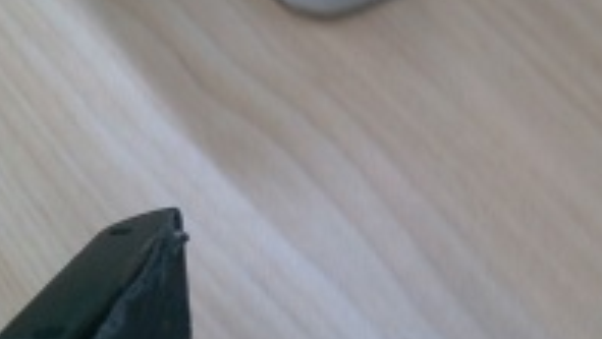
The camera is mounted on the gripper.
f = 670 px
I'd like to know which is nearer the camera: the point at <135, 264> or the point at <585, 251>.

point at <135, 264>

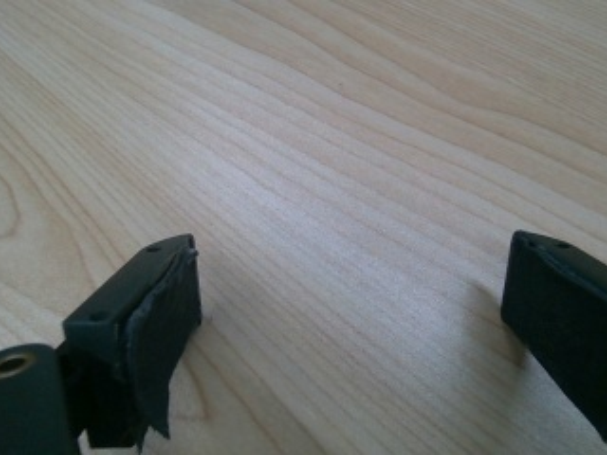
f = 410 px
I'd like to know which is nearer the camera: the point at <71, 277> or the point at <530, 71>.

point at <71, 277>

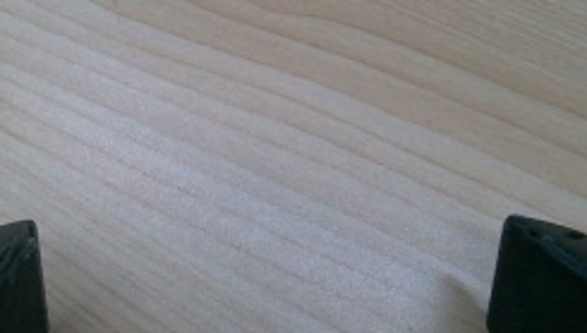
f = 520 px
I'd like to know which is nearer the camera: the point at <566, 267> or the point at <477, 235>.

point at <566, 267>

